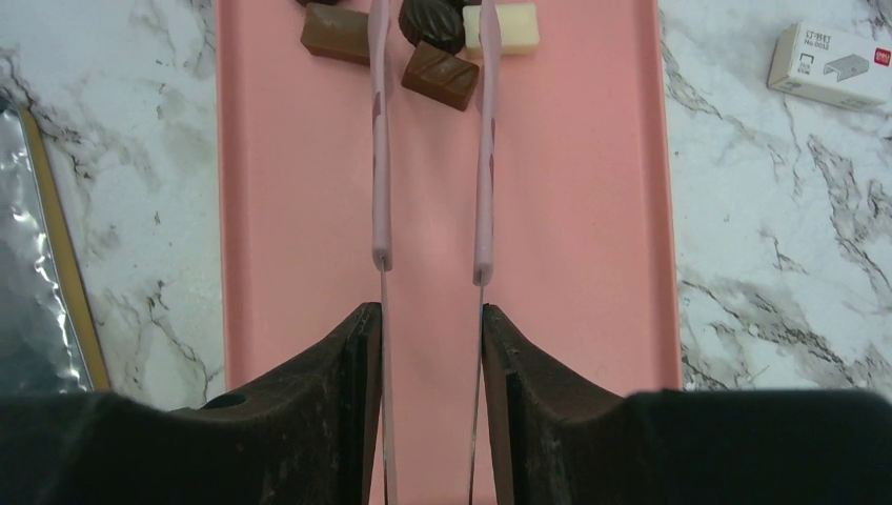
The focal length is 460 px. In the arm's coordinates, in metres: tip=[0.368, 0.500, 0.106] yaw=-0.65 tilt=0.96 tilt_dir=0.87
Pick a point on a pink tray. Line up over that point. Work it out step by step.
Pink tray: at (584, 281)
Spot straight below the gripper: (429, 306)
Gap right in the image ~ 0.079 m
Gap up in the image ~ 0.011 m
Image right, in the arm's axes = (cos(yaw), sin(yaw)) = (cos(-0.65), sin(-0.65)) = (0.796, -0.605)
Image up, in the arm's axes = (-sin(yaw), cos(yaw)) = (0.605, 0.796)
Move = gap right * image right + gap up * image up = 0.079 * (0.796, -0.605) + 0.011 * (0.605, 0.796) = (0.070, -0.039) m
Target = tip + move = (0.368, 0.500) + (0.070, -0.039) = (0.438, 0.461) m
Distance to move = sqrt(0.070**2 + (-0.039)**2) = 0.080 m
Lined up before the move (within 0.02 m)? 0.080 >= 0.02, so no
